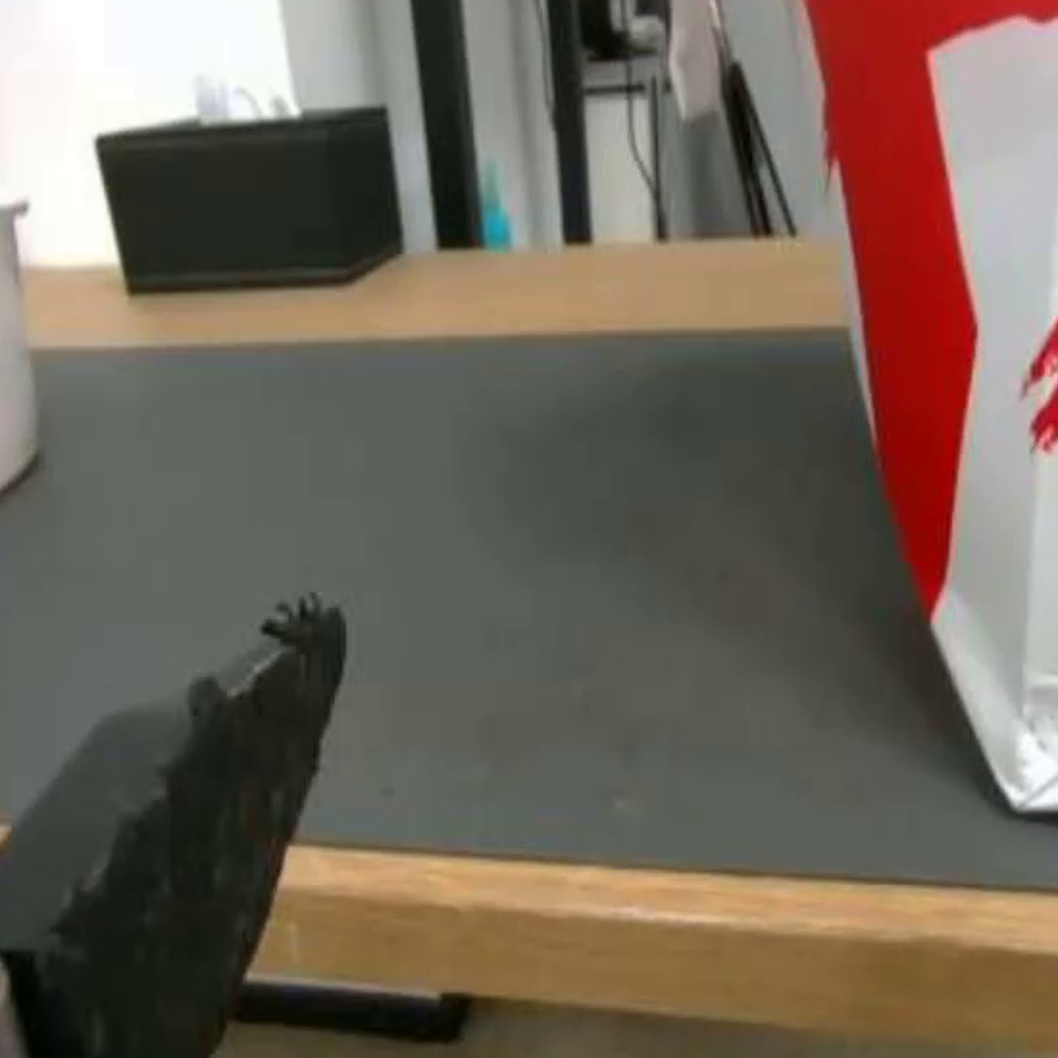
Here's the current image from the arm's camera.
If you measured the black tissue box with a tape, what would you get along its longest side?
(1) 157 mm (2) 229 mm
2
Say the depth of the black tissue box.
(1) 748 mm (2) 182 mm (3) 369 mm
1
